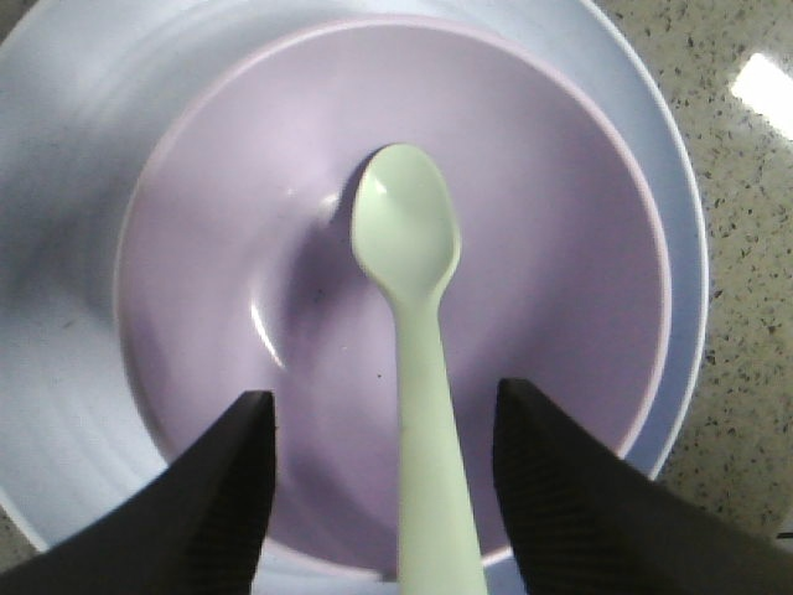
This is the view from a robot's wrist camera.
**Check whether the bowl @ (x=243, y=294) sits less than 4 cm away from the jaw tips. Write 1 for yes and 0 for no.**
0

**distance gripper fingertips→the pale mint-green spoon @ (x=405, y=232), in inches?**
3.1 in

